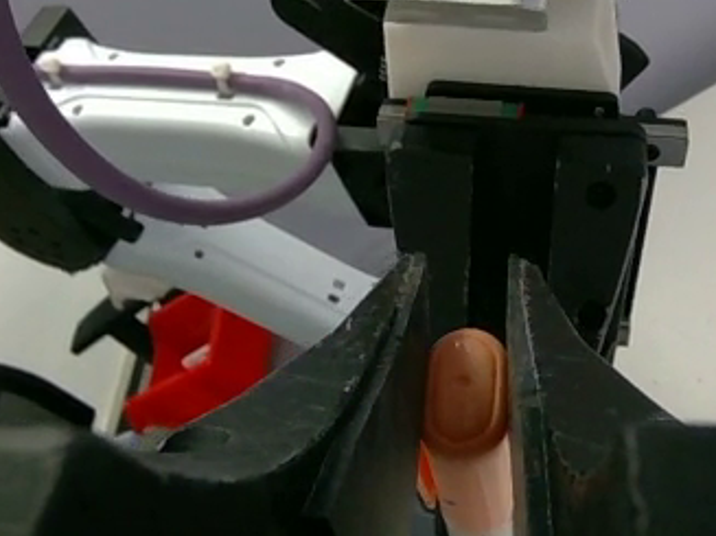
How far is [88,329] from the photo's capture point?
1541 millimetres

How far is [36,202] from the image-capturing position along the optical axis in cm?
46.6

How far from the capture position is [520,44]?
204 millimetres

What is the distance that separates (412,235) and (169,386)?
783mm

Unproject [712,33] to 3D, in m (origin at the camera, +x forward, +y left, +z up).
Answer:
(0.726, -0.319, 0.210)

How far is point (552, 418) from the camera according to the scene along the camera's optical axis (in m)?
0.08

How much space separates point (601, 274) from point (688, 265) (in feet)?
1.56

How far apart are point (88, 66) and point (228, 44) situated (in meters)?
0.36

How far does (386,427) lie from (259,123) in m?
0.29

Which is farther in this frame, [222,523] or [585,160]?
[585,160]

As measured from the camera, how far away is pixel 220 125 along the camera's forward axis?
14.95 inches

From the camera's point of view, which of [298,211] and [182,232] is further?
[298,211]

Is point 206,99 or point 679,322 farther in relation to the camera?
point 679,322

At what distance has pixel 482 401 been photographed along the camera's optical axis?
0.14 metres

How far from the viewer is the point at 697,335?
0.60 meters

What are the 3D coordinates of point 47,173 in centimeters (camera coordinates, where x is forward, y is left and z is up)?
(45.1, 15.1, 4.8)

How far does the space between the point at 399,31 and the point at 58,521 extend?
187 millimetres

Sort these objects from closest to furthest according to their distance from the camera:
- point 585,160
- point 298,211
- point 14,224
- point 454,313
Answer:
point 585,160 < point 454,313 < point 14,224 < point 298,211

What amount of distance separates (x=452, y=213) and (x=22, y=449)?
0.581ft

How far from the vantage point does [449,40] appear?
20.9 cm

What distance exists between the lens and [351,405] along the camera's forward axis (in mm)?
90

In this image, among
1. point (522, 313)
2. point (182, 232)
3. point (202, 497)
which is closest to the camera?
point (202, 497)

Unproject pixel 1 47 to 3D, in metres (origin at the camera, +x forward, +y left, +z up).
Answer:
(0.168, 0.065, 0.041)
